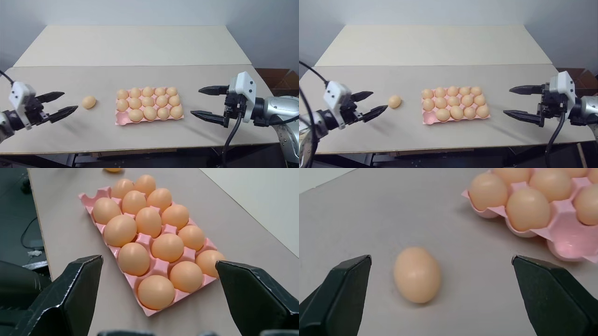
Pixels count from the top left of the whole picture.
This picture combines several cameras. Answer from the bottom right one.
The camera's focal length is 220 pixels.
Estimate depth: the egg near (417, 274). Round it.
approx. 0.16 meters

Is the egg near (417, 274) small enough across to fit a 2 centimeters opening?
no

